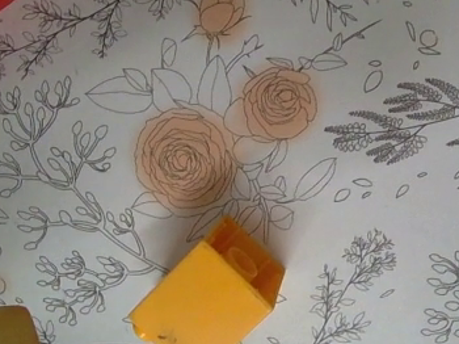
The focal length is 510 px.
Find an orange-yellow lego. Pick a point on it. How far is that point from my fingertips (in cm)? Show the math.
Where the fingertips would meet: pixel (292, 328), depth ≈ 9.3 cm
Orange-yellow lego: pixel (219, 292), depth ≈ 16.2 cm
Forward = object depth - fingertip depth = 16.2 - 9.3 = 6.9 cm
Right of the fingertips ≈ -2.2 cm
Down from the fingertips ≈ 1.5 cm
Total distance = √(forward² + right² + down²) = √(6.9² + (-2.2)² + 1.5²) = 7.4 cm
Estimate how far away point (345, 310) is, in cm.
19.1
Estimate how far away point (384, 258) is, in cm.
18.7
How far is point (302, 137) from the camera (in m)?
0.18
